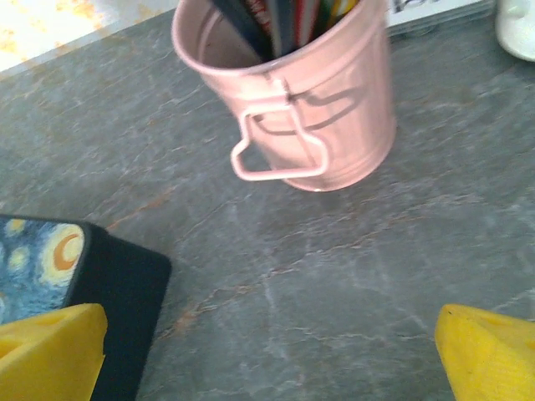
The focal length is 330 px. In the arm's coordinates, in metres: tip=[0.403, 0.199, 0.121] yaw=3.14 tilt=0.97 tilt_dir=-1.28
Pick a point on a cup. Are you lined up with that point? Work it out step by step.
Cup: at (292, 92)
Going straight down, the gripper lands at: (342, 337)
Error right in the image ~ 0.009 m, after correcting for the viewing angle (in raw pixels, the point is left of the landing spot)
Error up in the image ~ 0.083 m
Image right, in the arm's axes = (cos(yaw), sin(yaw)) = (cos(3.14), sin(3.14)) = (-1.000, 0.002)
Image up, in the arm's axes = (-sin(yaw), cos(yaw)) = (-0.002, -1.000)
Move = error right * image right + error up * image up = 0.009 * (-1.000, 0.002) + 0.083 * (-0.002, -1.000) = (-0.009, -0.083) m
Target = tip + move = (0.403, 0.199) + (-0.009, -0.083) = (0.394, 0.116) m
Distance to move = sqrt((-0.009)**2 + (-0.083)**2) = 0.083 m
Lined up (within 0.02 m)? 0.083 >= 0.02, so no
